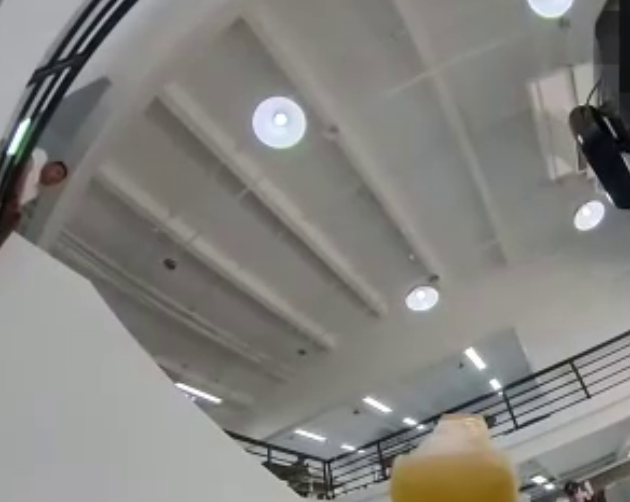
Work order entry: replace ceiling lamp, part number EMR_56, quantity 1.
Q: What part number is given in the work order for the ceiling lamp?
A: The part number is EMR_56.
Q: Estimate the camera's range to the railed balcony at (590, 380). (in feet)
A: 11.9
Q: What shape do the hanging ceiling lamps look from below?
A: They look round.
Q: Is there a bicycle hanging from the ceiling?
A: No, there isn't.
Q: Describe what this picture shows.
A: It is a tilted view up at a high pale ceiling with beams and lit lamps, with black-railed upper levels around it, a plain white surface at the lower left and a yellowish object at the bottom.
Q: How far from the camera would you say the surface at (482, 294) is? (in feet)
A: 20.0
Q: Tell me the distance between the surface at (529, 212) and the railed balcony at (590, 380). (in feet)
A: 10.7
